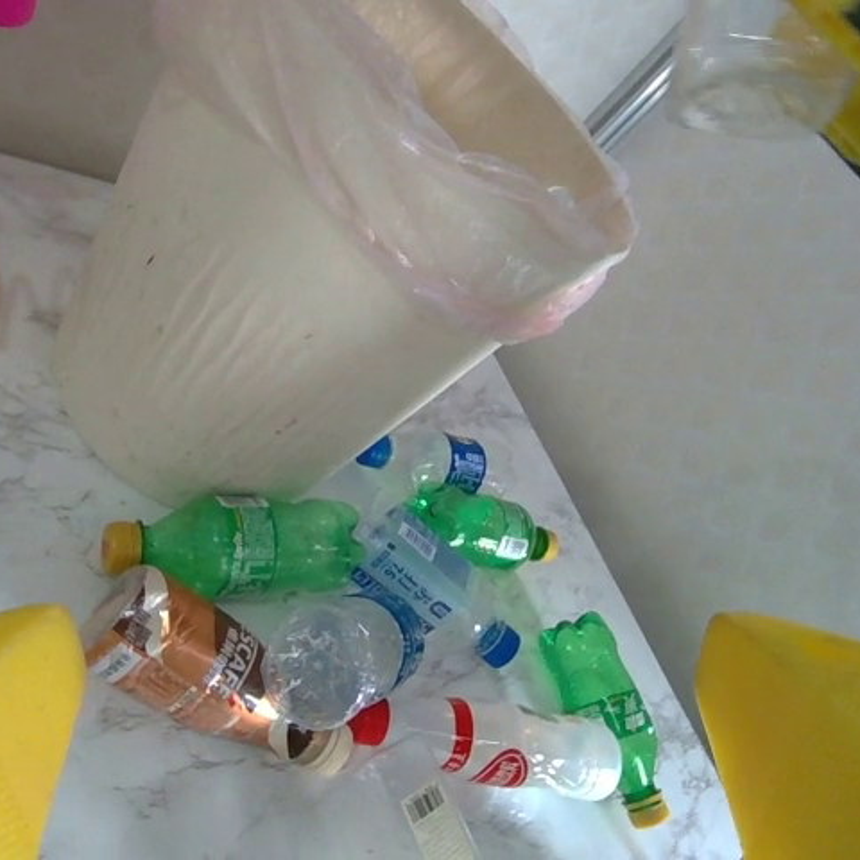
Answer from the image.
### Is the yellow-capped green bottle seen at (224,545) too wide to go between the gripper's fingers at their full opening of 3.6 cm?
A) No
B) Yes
B

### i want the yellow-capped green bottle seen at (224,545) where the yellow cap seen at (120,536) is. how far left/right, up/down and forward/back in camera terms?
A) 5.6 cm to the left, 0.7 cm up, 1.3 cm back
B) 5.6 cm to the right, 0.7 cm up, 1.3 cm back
A

